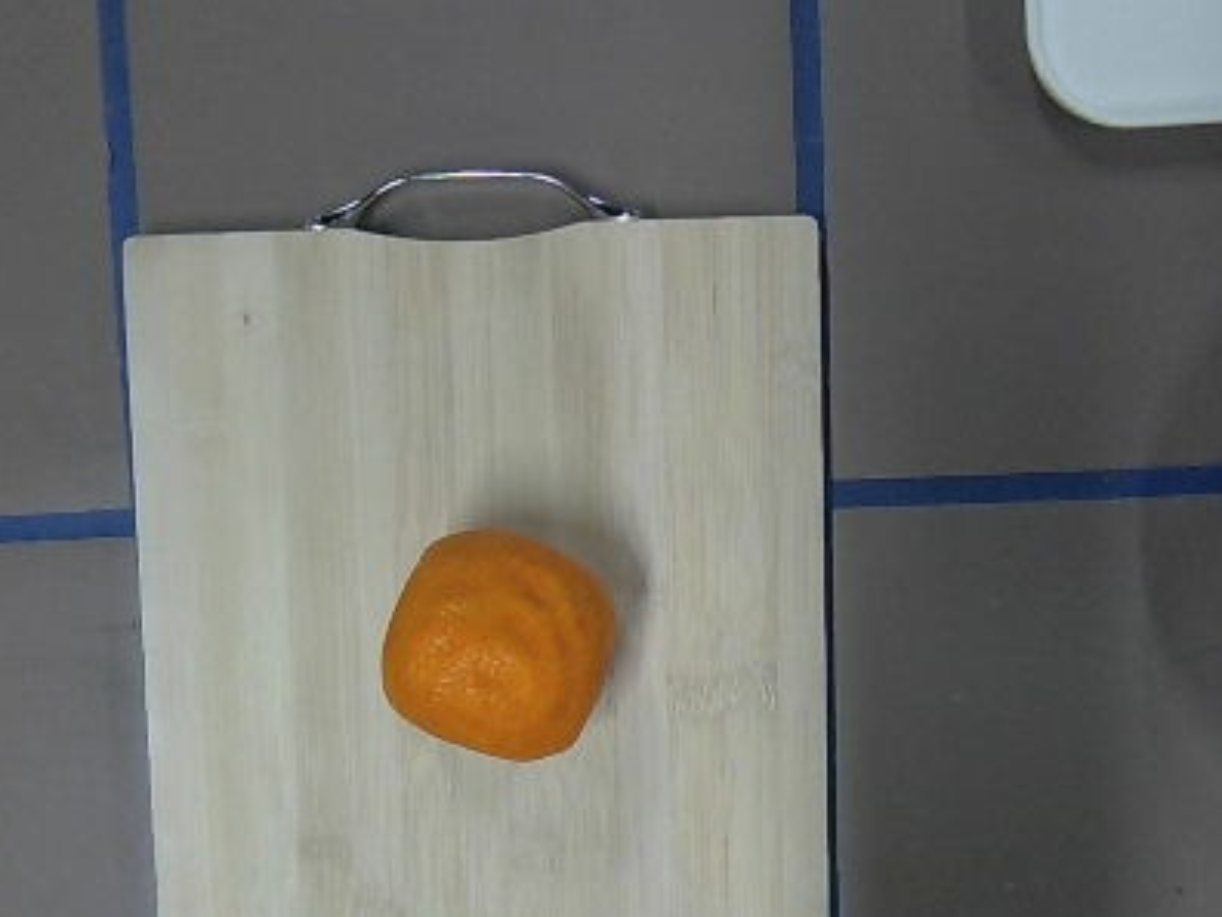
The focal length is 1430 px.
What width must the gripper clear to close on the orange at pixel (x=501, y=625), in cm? 6.8
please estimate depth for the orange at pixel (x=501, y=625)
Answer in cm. 43.7
